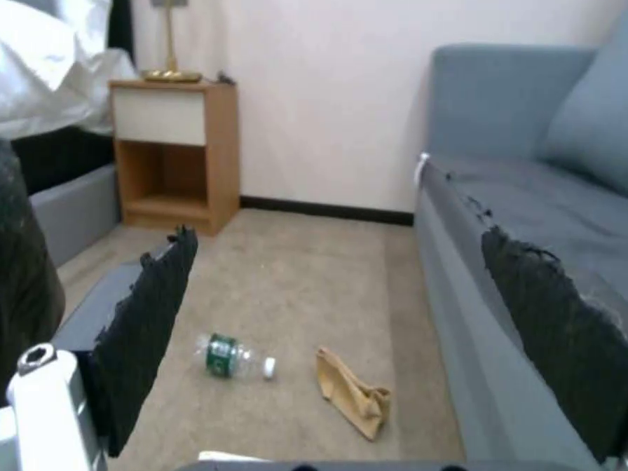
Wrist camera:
[INFO] sensor-to-point at (372, 290) distance: 42.9 inches
[INFO] the point at (420, 130) depth: 57.4 inches
[INFO] the point at (275, 336) ↔ the point at (504, 434) distance: 22.3 inches
